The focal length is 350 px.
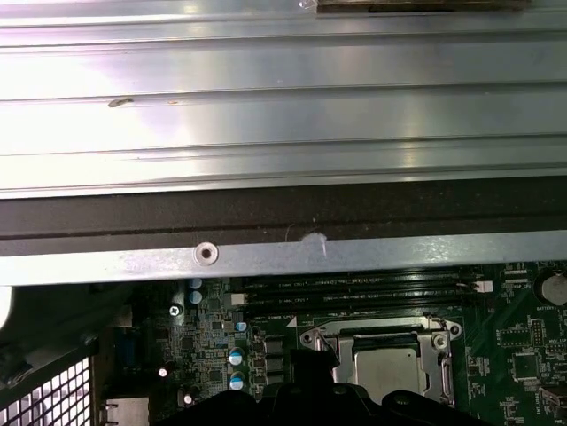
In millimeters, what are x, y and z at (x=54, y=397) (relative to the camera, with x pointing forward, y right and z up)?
(150, -99, -78)

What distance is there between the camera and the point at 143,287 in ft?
0.718

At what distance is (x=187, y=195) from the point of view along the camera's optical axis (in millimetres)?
75

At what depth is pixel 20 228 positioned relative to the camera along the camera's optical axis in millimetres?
74

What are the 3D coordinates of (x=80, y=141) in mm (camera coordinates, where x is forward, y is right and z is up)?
(251, -147, 55)

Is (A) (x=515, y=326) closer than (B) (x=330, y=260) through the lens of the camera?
No

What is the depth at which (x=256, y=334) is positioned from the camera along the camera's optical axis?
0.718 feet

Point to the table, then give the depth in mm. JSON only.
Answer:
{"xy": [266, 88], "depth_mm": 257}

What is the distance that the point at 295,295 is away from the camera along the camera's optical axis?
21.9 centimetres

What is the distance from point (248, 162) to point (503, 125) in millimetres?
194

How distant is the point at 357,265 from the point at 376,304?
0.516ft

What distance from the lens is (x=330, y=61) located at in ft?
0.843

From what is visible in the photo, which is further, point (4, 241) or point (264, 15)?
point (264, 15)

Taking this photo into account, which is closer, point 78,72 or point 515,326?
point 515,326

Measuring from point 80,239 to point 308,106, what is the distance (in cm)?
21.4

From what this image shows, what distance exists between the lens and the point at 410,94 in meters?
0.259

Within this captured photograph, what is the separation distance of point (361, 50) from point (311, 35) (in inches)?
1.50

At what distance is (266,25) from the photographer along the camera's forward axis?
254mm
